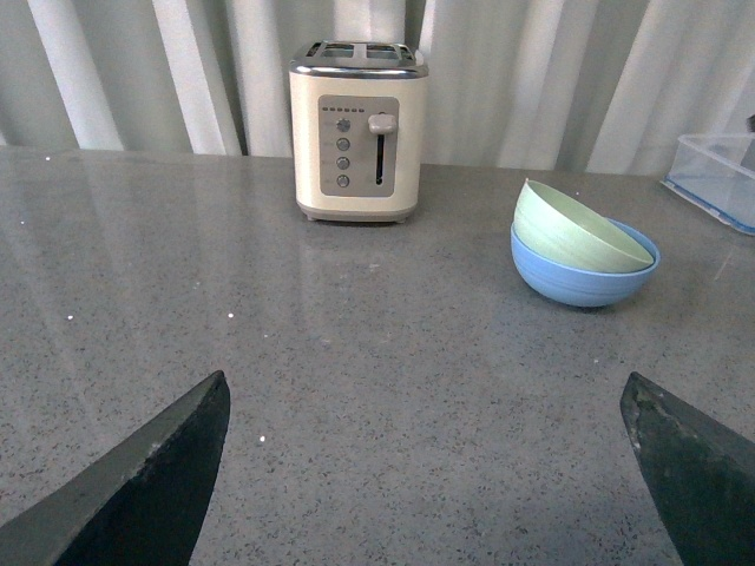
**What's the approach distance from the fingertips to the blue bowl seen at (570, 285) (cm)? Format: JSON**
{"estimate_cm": 28.1}

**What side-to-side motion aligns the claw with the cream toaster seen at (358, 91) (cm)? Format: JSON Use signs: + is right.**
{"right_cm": -2.8}

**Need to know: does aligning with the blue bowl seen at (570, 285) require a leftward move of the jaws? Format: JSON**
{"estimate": false}

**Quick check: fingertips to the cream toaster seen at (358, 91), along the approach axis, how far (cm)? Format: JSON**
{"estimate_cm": 44.4}

